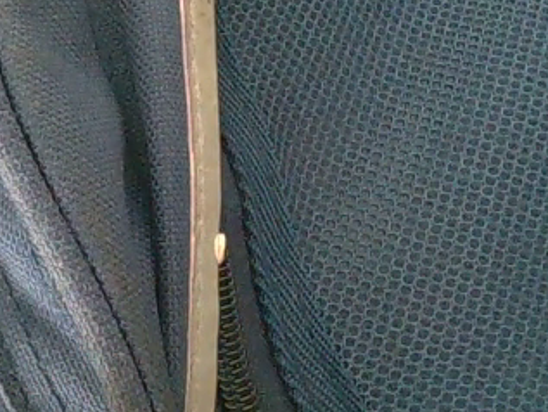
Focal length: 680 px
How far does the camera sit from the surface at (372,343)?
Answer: around 12.0 centimeters
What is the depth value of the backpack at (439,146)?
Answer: around 13.0 centimeters
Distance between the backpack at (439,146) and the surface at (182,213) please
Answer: around 5.5 centimeters
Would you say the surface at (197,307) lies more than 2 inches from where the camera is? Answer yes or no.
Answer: yes
